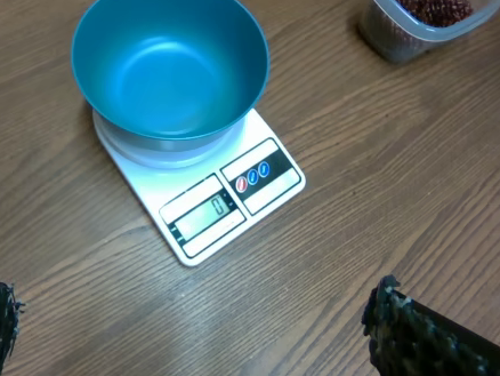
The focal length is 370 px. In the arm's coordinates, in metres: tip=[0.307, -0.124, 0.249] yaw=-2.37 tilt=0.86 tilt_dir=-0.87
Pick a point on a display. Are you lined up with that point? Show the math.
Display: pixel (211, 210)
Going straight down, the gripper lands at: (169, 321)
Gap right in the picture ≈ 0.036 m
Gap up in the picture ≈ 0.097 m
Picture right, in the arm's axes = (cos(yaw), sin(yaw)) = (cos(-2.37), sin(-2.37)) = (-0.717, -0.697)
Picture up, in the arm's axes = (-sin(yaw), cos(yaw)) = (0.697, -0.717)
Move = gap right × picture right + gap up × picture up = 0.036 × (-0.717, -0.697) + 0.097 × (0.697, -0.717) = (0.042, -0.095) m
New position = tip + move = (0.307, -0.124) + (0.042, -0.095) = (0.349, -0.219) m
Length of the move = √(0.042² + (-0.095)²) = 0.104 m
Lined up (within 0.02 m)? 0.104 ≥ 0.02, so no
